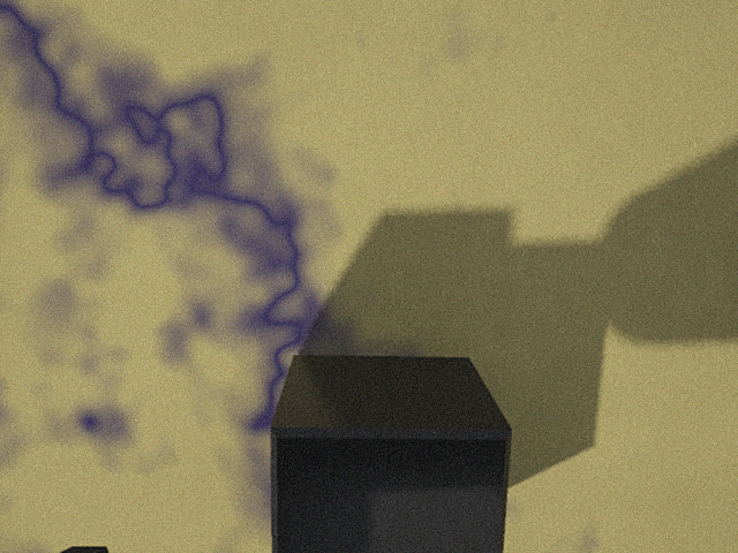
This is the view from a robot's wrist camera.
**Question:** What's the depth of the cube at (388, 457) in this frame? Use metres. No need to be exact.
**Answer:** Roughly 0.09 m from the viewpoint.

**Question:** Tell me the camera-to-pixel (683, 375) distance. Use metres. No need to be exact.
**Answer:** I'd say 0.12 m.

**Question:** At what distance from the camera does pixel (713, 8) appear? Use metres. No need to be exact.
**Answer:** That's 0.11 m.

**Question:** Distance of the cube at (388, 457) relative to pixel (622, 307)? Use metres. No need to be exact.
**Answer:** The distance is about 0.06 m.

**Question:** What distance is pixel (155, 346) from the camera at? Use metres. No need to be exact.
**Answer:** The depth is 0.12 m.

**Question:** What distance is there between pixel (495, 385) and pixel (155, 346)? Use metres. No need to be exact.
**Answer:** Roughly 0.07 m in a straight line.

